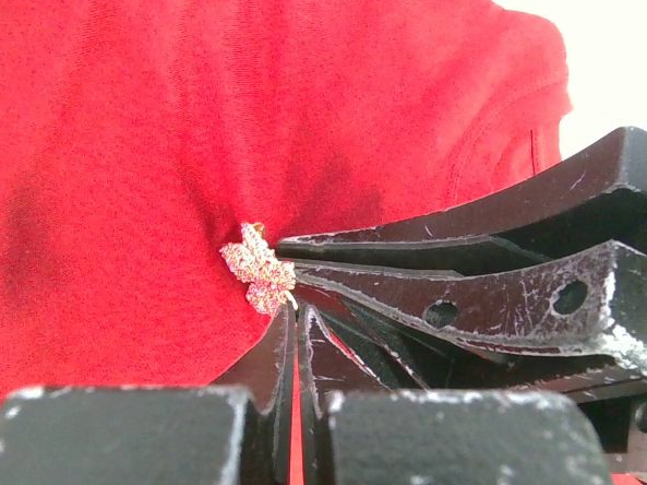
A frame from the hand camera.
Operator: Which side of the image would the glittery pink-gold brooch @ (x=250, y=259) move toward on its way to the red cloth @ (x=124, y=128), the left or the right?
(a) left
(b) right
Robot: (a) left
Operator: Hey, if I nudge the gripper 2.5 cm forward, are the fingertips going to end up past the red cloth @ (x=124, y=128)?
(a) Yes
(b) No
Robot: (b) No
